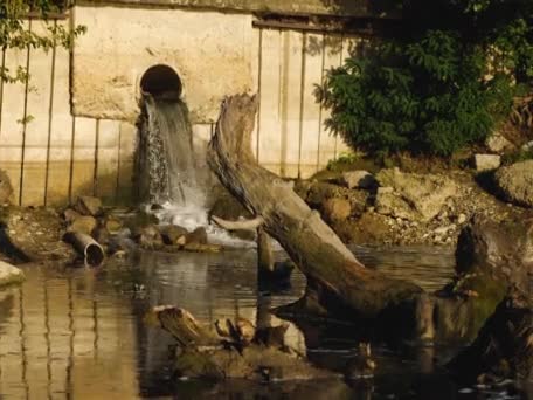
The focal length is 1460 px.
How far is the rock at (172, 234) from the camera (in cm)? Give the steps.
Opposite edges: (160, 232), (188, 232)
Physical size ≈ 40.1 cm
Size in pixels = 188 - 160 = 28 px
Distance = focal length · physical size / size in pixels = 1460 · 40.1 / 28 = 2090.9 cm
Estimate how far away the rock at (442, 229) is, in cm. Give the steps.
Opposite edges: (433, 231), (455, 227)
Physical size ≈ 34.0 cm
Size in pixels = √((455 - 433)² + (231 - 227)²) = 22 px
Distance = focal length · physical size / size in pixels = 1460 · 34.0 / 22 = 2256.4 cm
